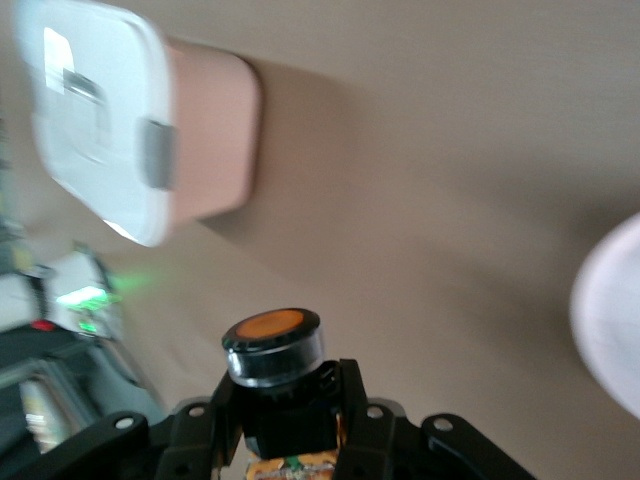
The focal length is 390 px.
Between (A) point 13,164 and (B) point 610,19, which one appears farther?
(A) point 13,164

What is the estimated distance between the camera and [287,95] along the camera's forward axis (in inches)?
17.78

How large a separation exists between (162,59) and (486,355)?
1.307ft

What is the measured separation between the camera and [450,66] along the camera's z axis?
329mm

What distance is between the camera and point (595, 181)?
0.281m

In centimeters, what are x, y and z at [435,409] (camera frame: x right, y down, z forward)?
(12.1, 18.0, 41.3)

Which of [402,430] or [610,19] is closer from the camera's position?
[402,430]

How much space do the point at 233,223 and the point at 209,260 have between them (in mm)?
101

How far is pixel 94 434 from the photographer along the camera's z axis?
0.344 feet

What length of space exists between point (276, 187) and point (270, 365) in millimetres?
388

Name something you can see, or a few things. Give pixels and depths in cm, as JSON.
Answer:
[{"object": "orange switch", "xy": [272, 346], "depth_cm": 12.6}]

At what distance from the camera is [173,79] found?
34.3 centimetres

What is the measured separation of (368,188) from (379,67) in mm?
118

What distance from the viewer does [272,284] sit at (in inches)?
21.29

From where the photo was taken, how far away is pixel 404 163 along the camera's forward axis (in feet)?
1.232

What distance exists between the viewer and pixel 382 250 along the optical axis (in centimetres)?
41.3

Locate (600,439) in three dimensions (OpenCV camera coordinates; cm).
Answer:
(22.8, 16.3, 31.5)

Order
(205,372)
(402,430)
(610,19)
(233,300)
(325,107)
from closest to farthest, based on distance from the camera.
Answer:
(402,430)
(610,19)
(325,107)
(233,300)
(205,372)
